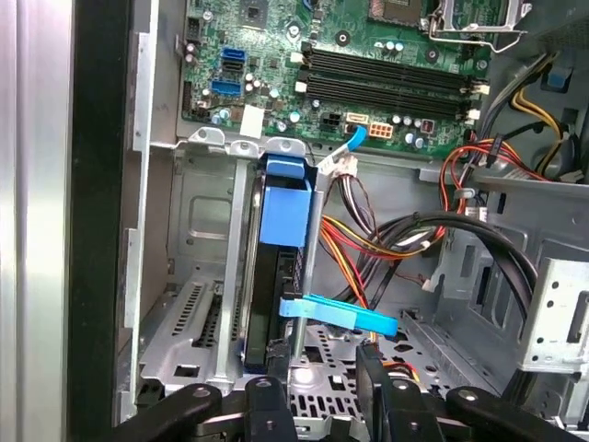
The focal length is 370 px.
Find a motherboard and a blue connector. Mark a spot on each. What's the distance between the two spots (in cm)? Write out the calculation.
Motherboard: pixel (307, 69), depth ~ 28.0 cm
Blue connector: pixel (219, 87), depth ~ 28.5 cm
Difference across the image ~ 7.0 cm
Depth difference = 28.5 - 28.0 = 0.5 cm
Distance = sqrt(difference across the image**2 + depth difference**2) = sqrt(7.0**2 + 0.5**2) = 7.0 cm
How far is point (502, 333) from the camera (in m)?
0.253
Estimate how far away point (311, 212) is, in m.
0.178
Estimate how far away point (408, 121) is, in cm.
29.6
